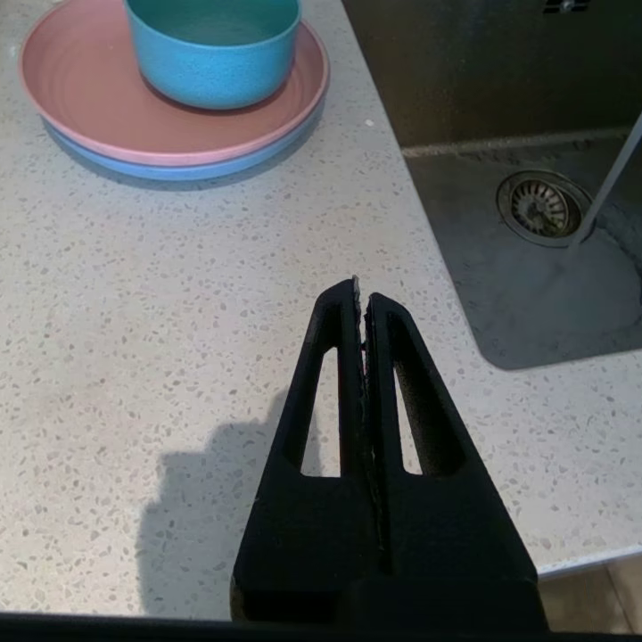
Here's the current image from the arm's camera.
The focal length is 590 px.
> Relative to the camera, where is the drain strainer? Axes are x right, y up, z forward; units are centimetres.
26.8, 14.8, 65.8
